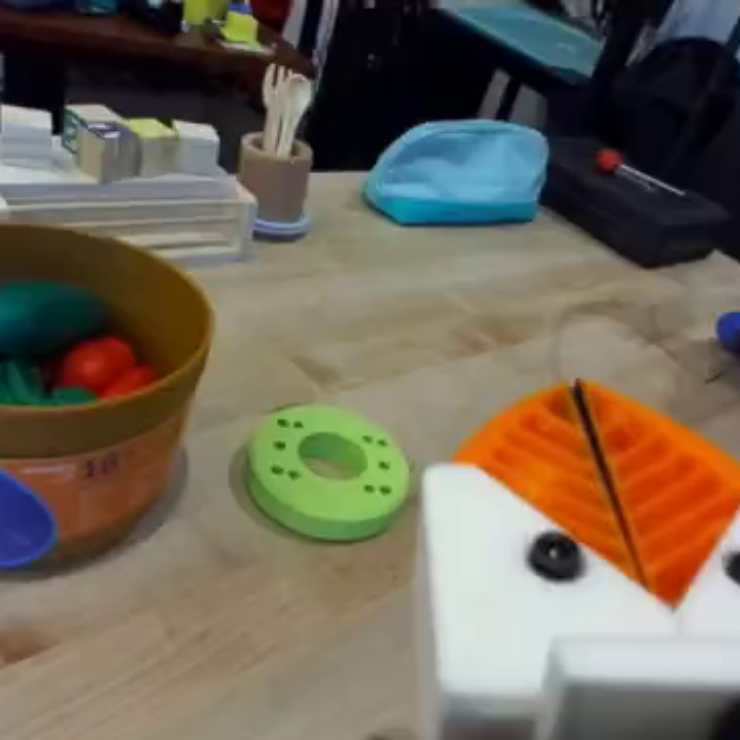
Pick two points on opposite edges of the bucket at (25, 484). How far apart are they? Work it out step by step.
Real span ≈ 15.4 cm
Edges: (22, 225), (22, 564)
Apparent span = 564 − 225 = 339 px
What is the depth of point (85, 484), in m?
0.286
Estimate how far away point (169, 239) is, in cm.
54.9
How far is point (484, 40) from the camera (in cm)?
196.4
